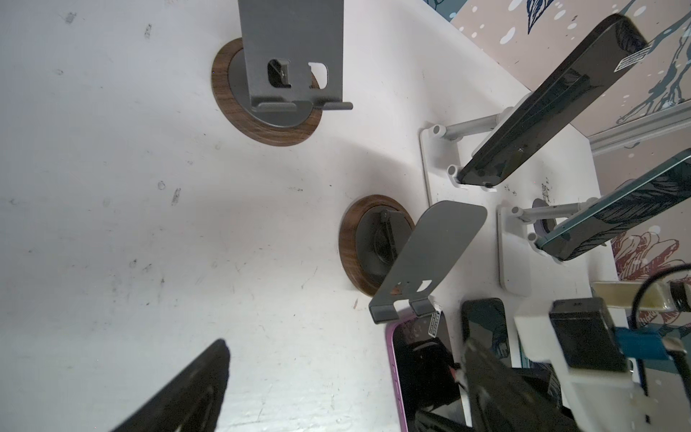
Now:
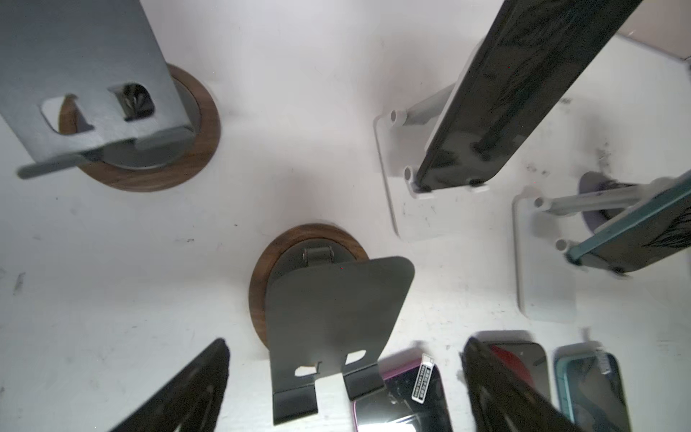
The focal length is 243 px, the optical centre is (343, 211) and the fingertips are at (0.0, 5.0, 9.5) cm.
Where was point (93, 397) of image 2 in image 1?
[230, 300]
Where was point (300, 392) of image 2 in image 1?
[387, 308]
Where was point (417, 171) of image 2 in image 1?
[462, 169]
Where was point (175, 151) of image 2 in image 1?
[299, 119]
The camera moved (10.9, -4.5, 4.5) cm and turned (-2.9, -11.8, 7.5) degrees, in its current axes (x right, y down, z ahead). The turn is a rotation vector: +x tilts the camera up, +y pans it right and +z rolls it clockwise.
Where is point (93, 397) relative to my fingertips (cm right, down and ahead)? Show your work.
Match in image 1: (230, 300)
Lens distortion: small
With the camera's turn undone = (230, 300) rotated by (2.9, 11.8, -7.5) degrees = (298, 291)
Parallax in x = 298 - 93 = 205 px
Pixels from centre = 298 - 343 = -45 px
Depth = (focal length × move right - pixels from centre × move ahead) / parallax = (243 × 10.9 - (-45) × 4.5) / 205 = (2648.7 - (-202.5)) / 205 = 2851.2 / 205 = 13.9 cm
Right of the camera ≈ -14.4 cm
Down from the camera ≈ 10.1 cm
From the fingertips = (right, down, depth) - fingertips = (-14.4, 10.1, 13.9) - (0.0, 5.0, 9.5) = (-14.4, 5.1, 4.4) cm
Would closing now pinch that exact spot? no
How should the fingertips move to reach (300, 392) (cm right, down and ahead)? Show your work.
Match in image 1: (387, 308)
Lens distortion: small
With the camera's turn undone = (387, 308) rotated by (2.9, 11.8, -7.5) degrees = (452, 290)
Parallax in x = 452 - 300 = 152 px
Pixels from centre = 452 - 343 = 109 px
Depth = (focal length × move right - pixels from centre × move ahead) / parallax = (243 × 10.9 - 109 × 4.5) / 152 = (2648.7 - 490.5) / 152 = 2158.2 / 152 = 14.2 cm
Right of the camera ≈ -2.5 cm
Down from the camera ≈ 10.0 cm
From the fingertips = (right, down, depth) - fingertips = (-2.5, 10.0, 14.2) - (0.0, 5.0, 9.5) = (-2.5, 5.0, 4.7) cm
Would closing now pinch that exact spot? no
